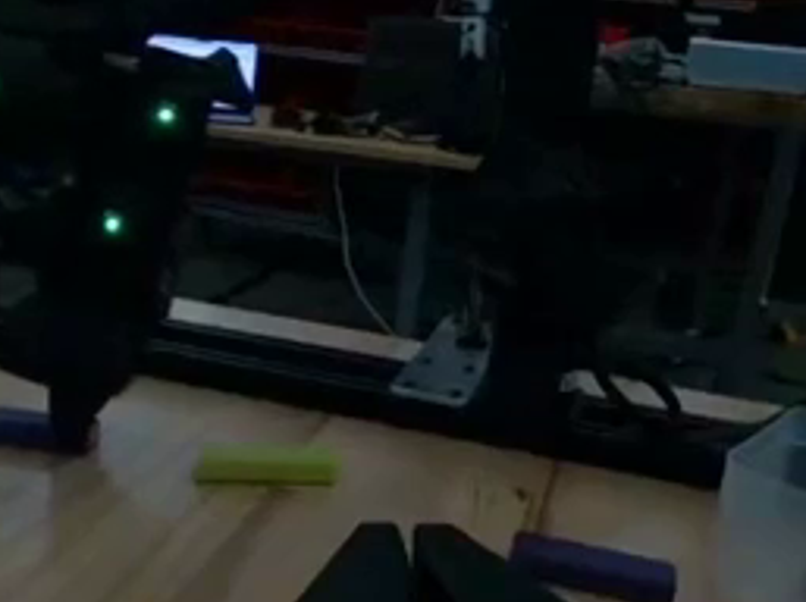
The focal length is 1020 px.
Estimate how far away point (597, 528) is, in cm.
53.8
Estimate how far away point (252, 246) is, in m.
4.106
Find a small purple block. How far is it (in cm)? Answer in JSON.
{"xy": [628, 578], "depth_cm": 46.9}
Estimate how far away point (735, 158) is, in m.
2.719
